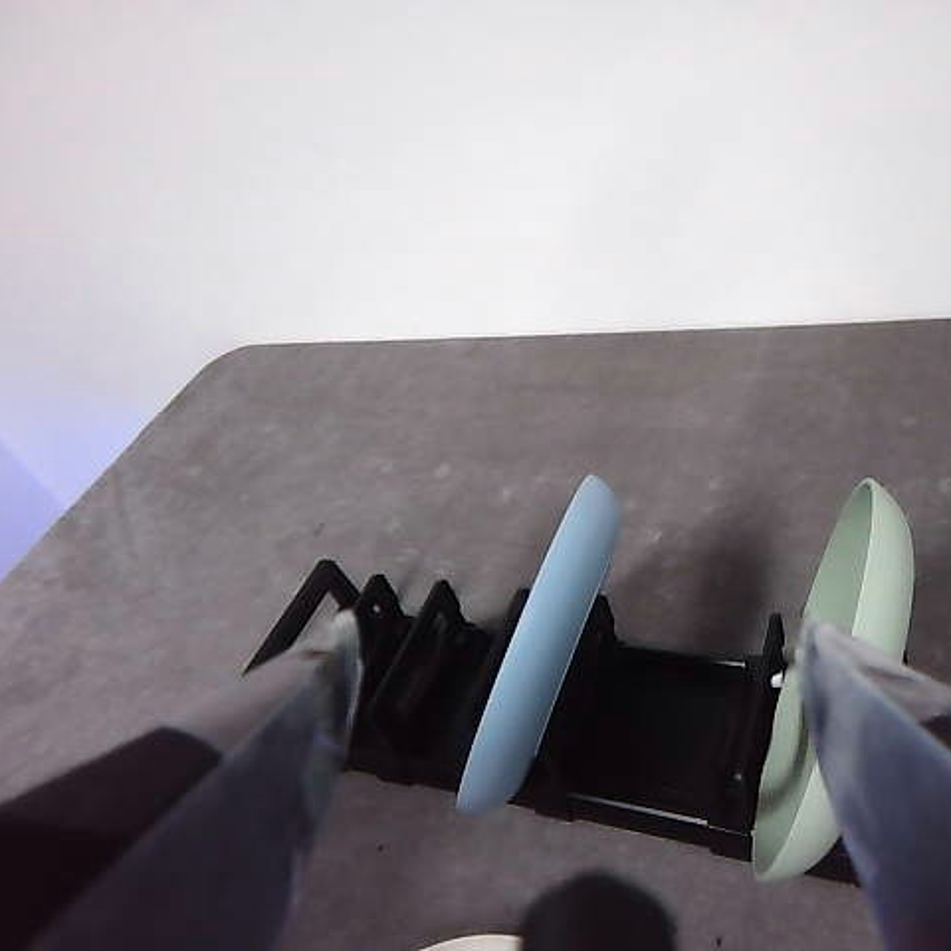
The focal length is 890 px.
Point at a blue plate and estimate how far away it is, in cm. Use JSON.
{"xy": [537, 642], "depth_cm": 41.2}
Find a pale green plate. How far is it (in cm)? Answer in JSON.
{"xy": [886, 579], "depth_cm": 36.9}
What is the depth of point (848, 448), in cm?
68.2
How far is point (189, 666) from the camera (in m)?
0.72
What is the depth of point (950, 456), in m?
0.65
